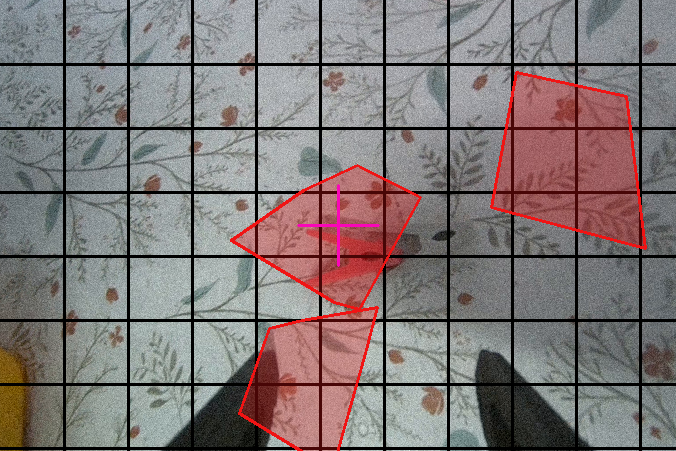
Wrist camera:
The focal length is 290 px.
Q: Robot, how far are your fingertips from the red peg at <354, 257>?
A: About 6.5 cm.
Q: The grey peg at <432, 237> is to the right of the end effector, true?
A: Yes.
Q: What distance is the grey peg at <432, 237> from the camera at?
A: Maybe 14.7 cm.
